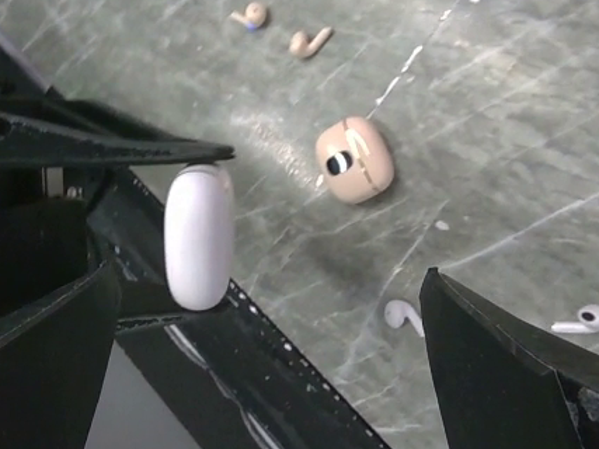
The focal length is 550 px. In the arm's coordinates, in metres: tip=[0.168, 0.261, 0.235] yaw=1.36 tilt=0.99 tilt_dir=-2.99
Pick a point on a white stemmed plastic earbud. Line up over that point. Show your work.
White stemmed plastic earbud: pixel (396, 312)
Going straight down, the gripper lands at: (453, 252)
Error right in the picture ≈ -0.035 m
Error up in the picture ≈ -0.039 m
Picture right, in the arm's axes = (cos(yaw), sin(yaw)) = (cos(1.36), sin(1.36)) = (0.209, 0.978)
Picture up, in the arm's axes = (-sin(yaw), cos(yaw)) = (-0.978, 0.209)
Move = error right × picture right + error up × picture up = -0.035 × (0.209, 0.978) + (-0.039) × (-0.978, 0.209) = (0.031, -0.042) m
New position = tip + move = (0.168, 0.261) + (0.031, -0.042) = (0.199, 0.219) m
Length of the move = √(0.031² + (-0.042)²) = 0.052 m
Lined up already (within 0.02 m)? 0.052 ≥ 0.02, so no
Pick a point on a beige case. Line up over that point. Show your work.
Beige case: pixel (355, 164)
Going straight down, the gripper lands at: (453, 252)
Error right in the picture ≈ -0.055 m
Error up in the picture ≈ 0.056 m
Picture right, in the arm's axes = (cos(yaw), sin(yaw)) = (cos(1.36), sin(1.36)) = (0.209, 0.978)
Picture up, in the arm's axes = (-sin(yaw), cos(yaw)) = (-0.978, 0.209)
Move = error right × picture right + error up × picture up = -0.055 × (0.209, 0.978) + 0.056 × (-0.978, 0.209) = (-0.066, -0.042) m
New position = tip + move = (0.168, 0.261) + (-0.066, -0.042) = (0.102, 0.219) m
Length of the move = √((-0.066)² + (-0.042)²) = 0.078 m
Lined up already (within 0.02 m)? 0.078 ≥ 0.02, so no
